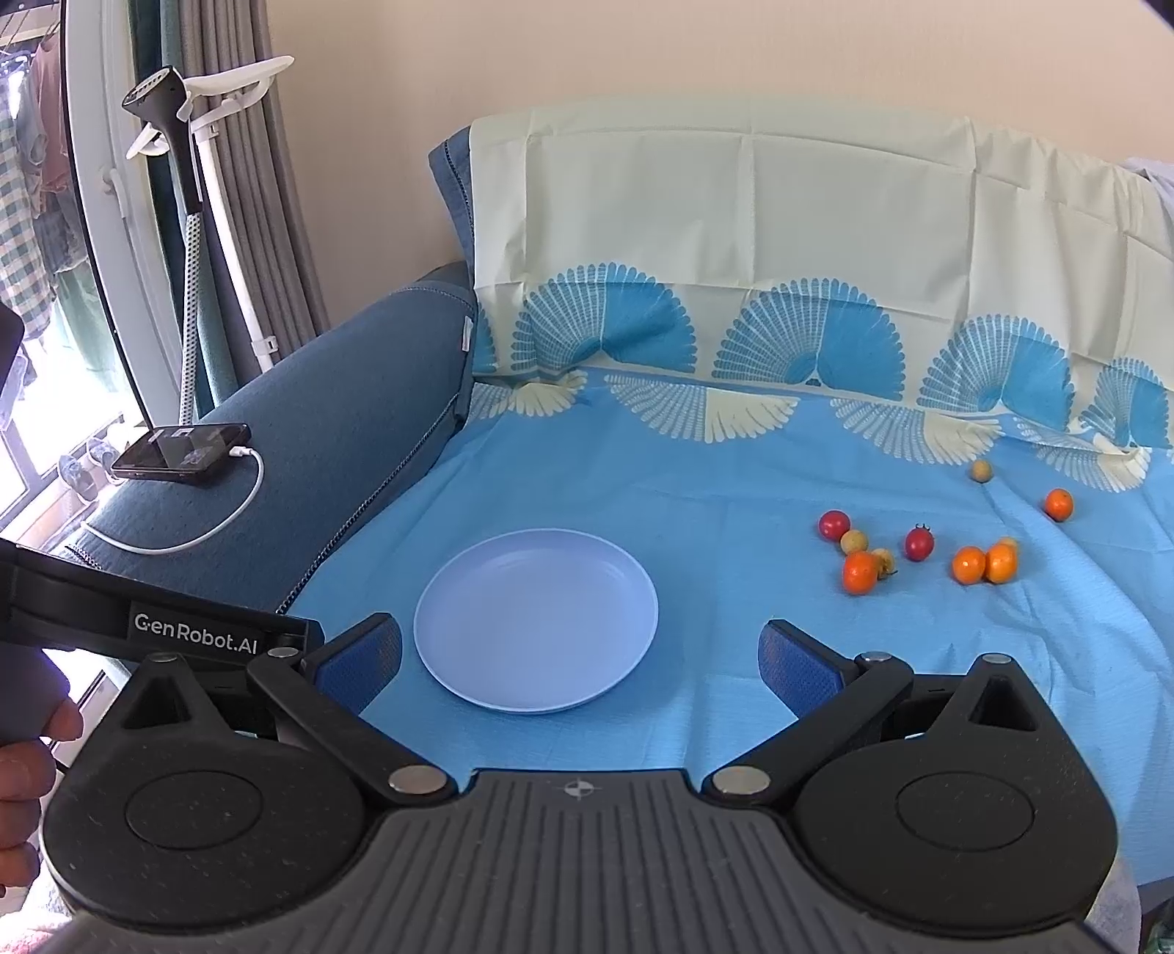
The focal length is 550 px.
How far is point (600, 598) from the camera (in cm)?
44.4
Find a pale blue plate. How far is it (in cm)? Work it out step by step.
Location: (532, 621)
Endpoints: (414, 621), (657, 621)
Size in the image = 657 - 414 = 243 px
Physical size ≈ 19.0 cm
Distance = focal length * physical size / size in the image = 550 * 19.0 / 243 = 43.0 cm
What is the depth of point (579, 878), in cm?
4.3
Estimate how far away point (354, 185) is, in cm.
86.8
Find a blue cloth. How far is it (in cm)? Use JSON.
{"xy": [719, 511], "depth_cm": 52.9}
